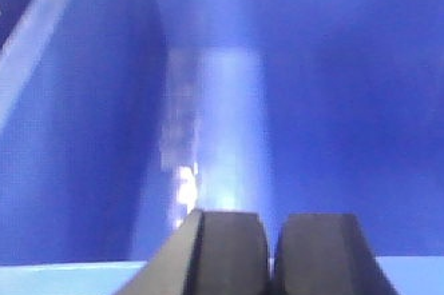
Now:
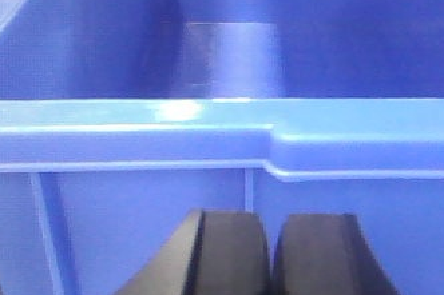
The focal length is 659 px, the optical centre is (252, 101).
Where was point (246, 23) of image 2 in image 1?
[231, 49]
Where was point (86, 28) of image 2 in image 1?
[69, 108]
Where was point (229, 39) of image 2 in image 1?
[213, 69]
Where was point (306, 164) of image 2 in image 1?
out of view
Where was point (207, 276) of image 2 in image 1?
on the gripper
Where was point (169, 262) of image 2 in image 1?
on the gripper
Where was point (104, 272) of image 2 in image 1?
out of view
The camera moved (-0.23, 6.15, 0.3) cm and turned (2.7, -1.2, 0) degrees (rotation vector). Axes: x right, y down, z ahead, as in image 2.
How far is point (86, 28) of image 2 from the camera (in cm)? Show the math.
Match in image 1: (69, 108)
Lens distortion: small
With the camera's turn undone = (69, 108) rotated by (-2.7, 1.2, 0) degrees = (84, 139)
Disparity in y = 139 - 28 = 111 px
Pixels from centre = 139 - 101 = 38 px
Depth = (focal length * move down - pixels from centre * move ahead) / disparity = (659 * 6.15 - 38 * 0.3) / 111 = (4052.85 - 11.4) / 111 = 4041.45 / 111 = 36.4 cm
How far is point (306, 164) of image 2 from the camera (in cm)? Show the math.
Match in image 1: out of view, so can't triangulate
Estimated depth ~ 19.8 cm
